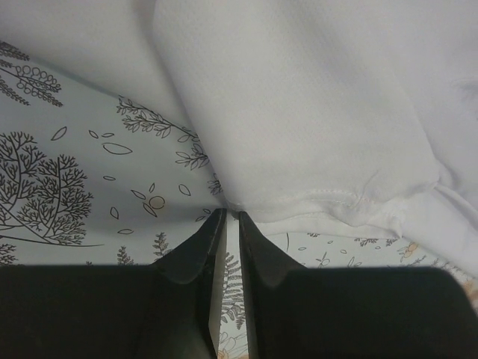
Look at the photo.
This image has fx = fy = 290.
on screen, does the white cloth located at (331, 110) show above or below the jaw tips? above
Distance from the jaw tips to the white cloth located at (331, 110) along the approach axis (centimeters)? 3.0 centimeters
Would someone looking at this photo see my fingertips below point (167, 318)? no
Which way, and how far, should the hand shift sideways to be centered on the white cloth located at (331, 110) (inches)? 1.8 inches right
